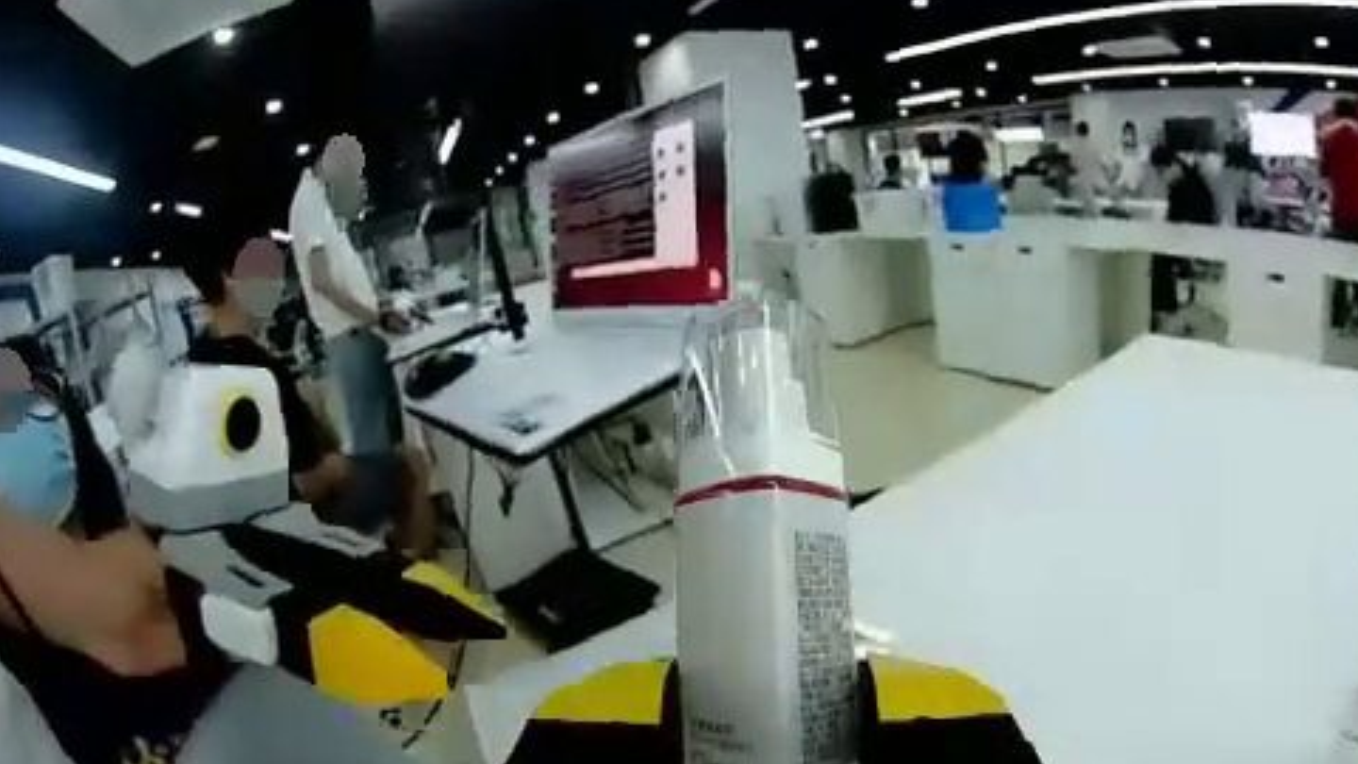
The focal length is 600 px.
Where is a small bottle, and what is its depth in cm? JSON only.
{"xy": [768, 666], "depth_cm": 9.3}
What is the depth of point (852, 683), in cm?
10.0
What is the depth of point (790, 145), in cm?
452.2
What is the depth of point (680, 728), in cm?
9.5
